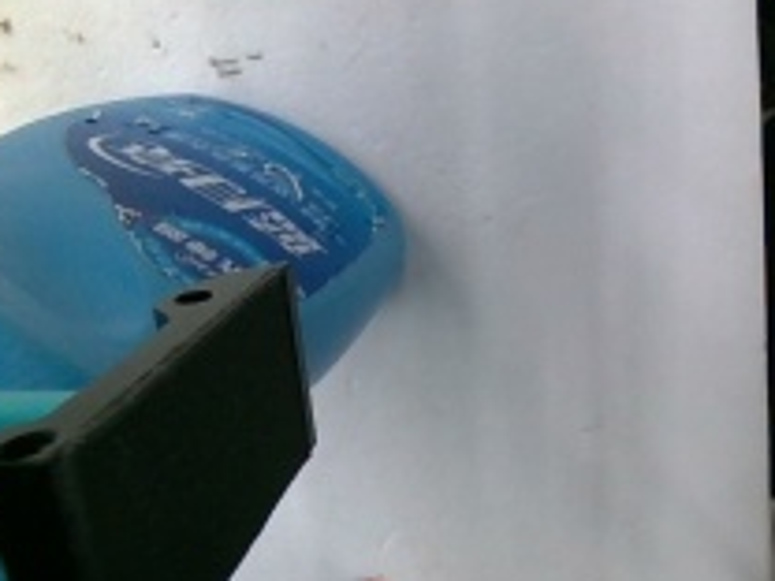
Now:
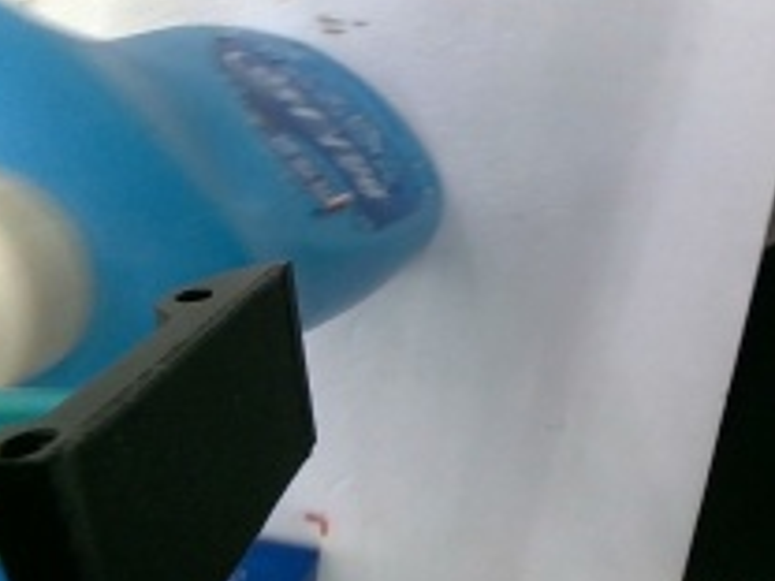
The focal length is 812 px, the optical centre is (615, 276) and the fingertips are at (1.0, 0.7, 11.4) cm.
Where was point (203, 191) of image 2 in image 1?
[35, 342]
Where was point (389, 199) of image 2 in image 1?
[327, 247]
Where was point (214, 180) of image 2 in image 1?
[56, 313]
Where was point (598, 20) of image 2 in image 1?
out of view
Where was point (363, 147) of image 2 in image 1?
[282, 198]
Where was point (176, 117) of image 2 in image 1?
[4, 246]
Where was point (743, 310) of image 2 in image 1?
[760, 250]
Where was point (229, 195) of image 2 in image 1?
[88, 322]
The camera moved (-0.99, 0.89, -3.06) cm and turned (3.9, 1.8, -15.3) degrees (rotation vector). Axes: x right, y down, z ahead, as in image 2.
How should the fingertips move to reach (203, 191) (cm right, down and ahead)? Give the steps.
In image 1: (35, 342)
Lens distortion: small
With the camera's turn undone = (35, 342) rotated by (-3.9, -1.8, 15.3) degrees = (-9, 236)
Shift in x = -9 - 203 = -212 px
Pixels from centre = -9 - 615 = -624 px
Depth = (focal length · move right - pixels from centre · move ahead) / shift = (812 · (-0.99) - (-624) · (-3.06)) / (-212) = (-803.88 - 1909.44) / (-212) = -2713.32 / (-212) = 12.8 cm
Right of the camera = (x - centre x) · depth / focal length = (203 - 615) · 12.8 / 812 = -6.5 cm
Down from the camera = (y - centre y) · depth / focal length = (191 - 276) · 12.8 / 812 = -1.3 cm
From the fingertips = (right, down, depth) - fingertips = (-6.5, -1.3, 12.8) - (1.0, 0.7, 11.4) = (-7.5, -2.0, 1.4) cm
Between the fingers? no
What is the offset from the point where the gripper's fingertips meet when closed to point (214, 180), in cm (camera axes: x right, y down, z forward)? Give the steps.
In image 1: (56, 313)
Lens distortion: small
With the camera's turn undone = (56, 313) rotated by (-3.9, -1.8, 15.3) degrees = (21, 214)
Shift in x = 21 - 214 = -193 px
Pixels from centre = 21 - 615 = -594 px
Depth = (focal length · move right - pixels from centre · move ahead) / shift = (812 · (-0.99) - (-594) · (-3.06)) / (-193) = (-803.88 - 1817.64) / (-193) = -2621.52 / (-193) = 13.6 cm
Right of the camera = (x - centre x) · depth / focal length = (214 - 615) · 13.6 / 812 = -6.7 cm
Down from the camera = (y - centre y) · depth / focal length = (180 - 276) · 13.6 / 812 = -1.6 cm
From the fingertips = (right, down, depth) - fingertips = (-6.7, -1.6, 13.6) - (1.0, 0.7, 11.4) = (-7.7, -2.3, 2.2) cm
Between the fingers? no
